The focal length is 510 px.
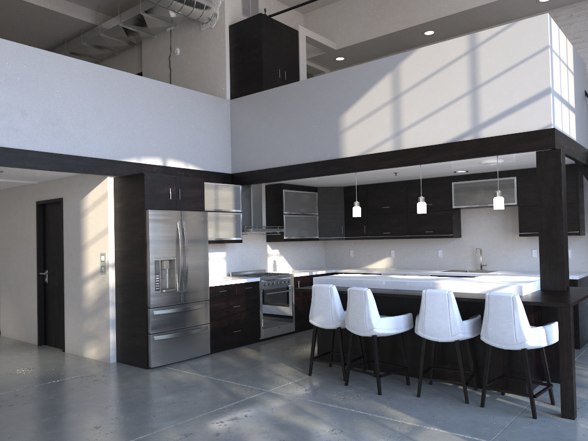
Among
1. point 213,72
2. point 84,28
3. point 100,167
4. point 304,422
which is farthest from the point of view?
point 84,28

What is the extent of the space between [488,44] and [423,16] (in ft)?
9.20

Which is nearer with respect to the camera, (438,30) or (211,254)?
(211,254)

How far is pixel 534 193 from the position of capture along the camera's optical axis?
22.2 ft

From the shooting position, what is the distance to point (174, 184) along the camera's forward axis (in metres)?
5.99

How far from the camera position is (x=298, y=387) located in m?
4.81

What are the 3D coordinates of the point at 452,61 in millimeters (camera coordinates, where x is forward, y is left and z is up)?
(5421, -1690, 1774)

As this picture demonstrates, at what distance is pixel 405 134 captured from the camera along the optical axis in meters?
5.77

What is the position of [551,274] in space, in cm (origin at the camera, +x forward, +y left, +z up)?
(480, -243, -44)

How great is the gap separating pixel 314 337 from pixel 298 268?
3.55m

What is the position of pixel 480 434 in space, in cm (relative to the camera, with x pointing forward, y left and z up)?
(358, -131, -145)

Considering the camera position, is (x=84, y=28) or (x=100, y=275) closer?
(x=100, y=275)

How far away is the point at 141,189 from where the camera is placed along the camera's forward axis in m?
5.71

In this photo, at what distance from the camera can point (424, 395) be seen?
14.8ft

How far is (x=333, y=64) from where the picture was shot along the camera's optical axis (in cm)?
940

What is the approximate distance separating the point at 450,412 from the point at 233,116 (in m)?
5.13

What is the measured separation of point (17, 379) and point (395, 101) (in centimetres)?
510

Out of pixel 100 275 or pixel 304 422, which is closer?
pixel 304 422

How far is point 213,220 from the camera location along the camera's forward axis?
22.3 feet

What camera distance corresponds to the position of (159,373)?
545cm

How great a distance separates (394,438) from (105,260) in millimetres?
3986

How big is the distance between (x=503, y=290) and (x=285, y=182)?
408 cm

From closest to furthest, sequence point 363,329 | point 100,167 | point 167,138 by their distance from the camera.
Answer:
1. point 363,329
2. point 100,167
3. point 167,138
